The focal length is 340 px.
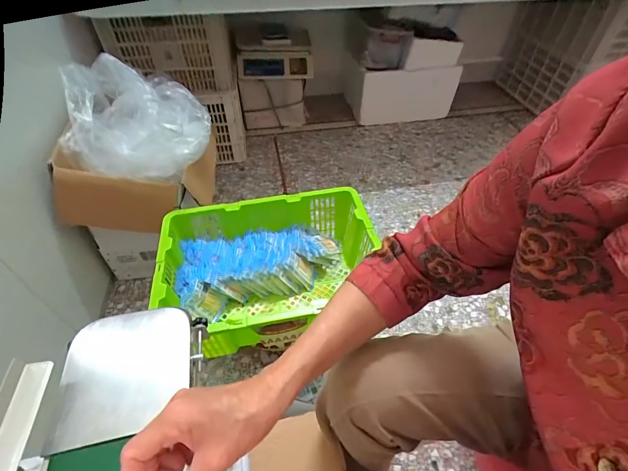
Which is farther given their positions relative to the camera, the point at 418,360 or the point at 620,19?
the point at 620,19

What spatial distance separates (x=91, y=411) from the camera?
41.0 centimetres

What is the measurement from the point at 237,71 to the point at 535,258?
1.47 m

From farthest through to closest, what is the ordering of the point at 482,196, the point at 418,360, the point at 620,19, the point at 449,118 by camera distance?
the point at 449,118 > the point at 620,19 > the point at 418,360 > the point at 482,196

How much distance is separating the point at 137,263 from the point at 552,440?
105.2 cm

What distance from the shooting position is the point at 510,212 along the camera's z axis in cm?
25.9

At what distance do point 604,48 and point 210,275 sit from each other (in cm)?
194.5

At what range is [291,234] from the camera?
0.87 meters

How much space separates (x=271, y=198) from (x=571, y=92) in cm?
69.9

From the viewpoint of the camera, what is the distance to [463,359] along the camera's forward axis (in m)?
0.40

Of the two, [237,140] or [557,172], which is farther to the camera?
[237,140]

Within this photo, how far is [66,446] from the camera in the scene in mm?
375

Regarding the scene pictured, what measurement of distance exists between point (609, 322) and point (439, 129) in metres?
1.83

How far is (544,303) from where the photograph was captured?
0.812ft

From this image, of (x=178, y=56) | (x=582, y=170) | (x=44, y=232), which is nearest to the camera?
(x=582, y=170)

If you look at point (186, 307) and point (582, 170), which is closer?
point (582, 170)

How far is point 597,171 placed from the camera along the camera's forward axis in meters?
0.18

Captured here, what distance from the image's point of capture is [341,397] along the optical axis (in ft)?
1.23

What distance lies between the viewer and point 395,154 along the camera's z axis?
1.67 meters

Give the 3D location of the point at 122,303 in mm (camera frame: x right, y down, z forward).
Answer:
(-564, 202, 1001)

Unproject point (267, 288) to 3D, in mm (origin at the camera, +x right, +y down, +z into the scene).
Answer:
(-113, 130, 826)

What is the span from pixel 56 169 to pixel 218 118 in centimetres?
77.3

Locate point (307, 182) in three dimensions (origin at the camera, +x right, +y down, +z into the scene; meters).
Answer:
(-0.028, -0.233, 1.501)
